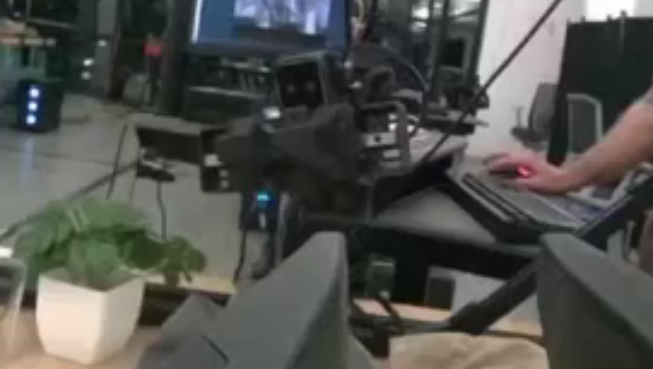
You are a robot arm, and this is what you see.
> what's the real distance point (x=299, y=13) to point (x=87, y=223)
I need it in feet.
I'd say 3.1 ft.
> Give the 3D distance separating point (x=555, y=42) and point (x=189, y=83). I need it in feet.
Best guess: 16.4 ft.
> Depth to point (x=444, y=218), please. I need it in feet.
Roughly 3.8 ft.
